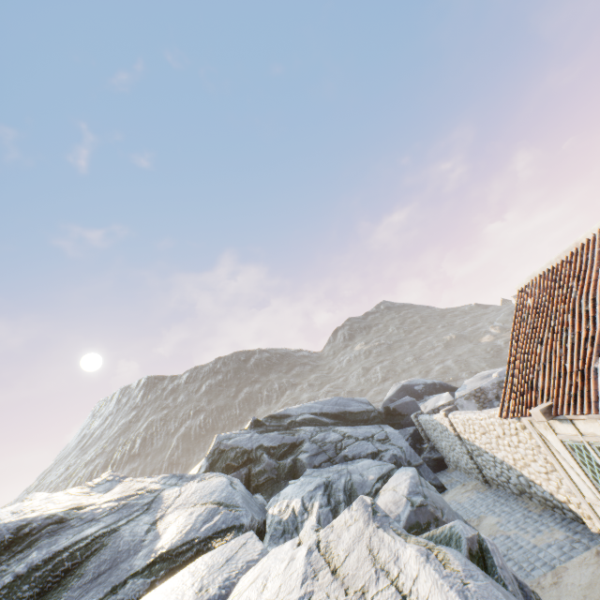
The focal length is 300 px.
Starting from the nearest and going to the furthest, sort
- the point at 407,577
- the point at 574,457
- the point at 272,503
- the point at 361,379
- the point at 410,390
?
the point at 407,577
the point at 574,457
the point at 272,503
the point at 410,390
the point at 361,379

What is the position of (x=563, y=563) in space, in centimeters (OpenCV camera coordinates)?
(596, 596, 677)

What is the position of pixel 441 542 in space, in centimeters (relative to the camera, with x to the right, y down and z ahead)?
(213, 366, 454)

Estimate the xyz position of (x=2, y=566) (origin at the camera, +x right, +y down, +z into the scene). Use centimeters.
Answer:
(-763, 684, 769)

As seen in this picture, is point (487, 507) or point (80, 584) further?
point (487, 507)

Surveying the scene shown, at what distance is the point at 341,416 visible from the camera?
21.2 metres

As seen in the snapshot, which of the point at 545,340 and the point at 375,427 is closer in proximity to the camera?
the point at 545,340

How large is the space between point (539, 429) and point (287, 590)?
6847mm

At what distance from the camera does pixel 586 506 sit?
6.84 metres

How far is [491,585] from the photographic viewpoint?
274 centimetres

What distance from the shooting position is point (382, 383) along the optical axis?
6600 cm

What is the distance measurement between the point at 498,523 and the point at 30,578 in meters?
13.1

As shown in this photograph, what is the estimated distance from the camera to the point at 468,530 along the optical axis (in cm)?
457

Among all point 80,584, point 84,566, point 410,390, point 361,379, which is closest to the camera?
point 80,584

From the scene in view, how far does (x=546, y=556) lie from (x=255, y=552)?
275 inches

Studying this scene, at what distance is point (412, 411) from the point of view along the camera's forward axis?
21.9m

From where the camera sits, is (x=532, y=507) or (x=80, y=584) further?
(x=532, y=507)

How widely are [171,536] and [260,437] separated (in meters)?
10.1

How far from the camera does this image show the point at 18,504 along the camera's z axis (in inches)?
447

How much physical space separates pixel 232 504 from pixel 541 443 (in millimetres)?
8851

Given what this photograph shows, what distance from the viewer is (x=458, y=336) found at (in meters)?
75.1

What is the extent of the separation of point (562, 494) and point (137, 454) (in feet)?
302

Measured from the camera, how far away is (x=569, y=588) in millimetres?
6105
